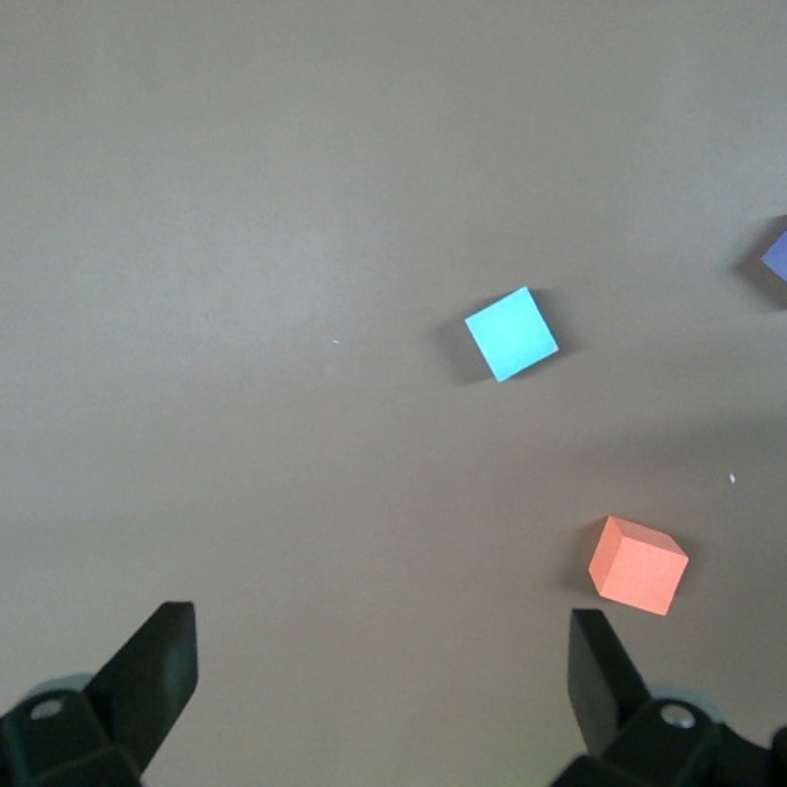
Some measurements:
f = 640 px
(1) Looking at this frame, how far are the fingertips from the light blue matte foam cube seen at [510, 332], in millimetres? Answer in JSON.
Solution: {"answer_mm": 404}
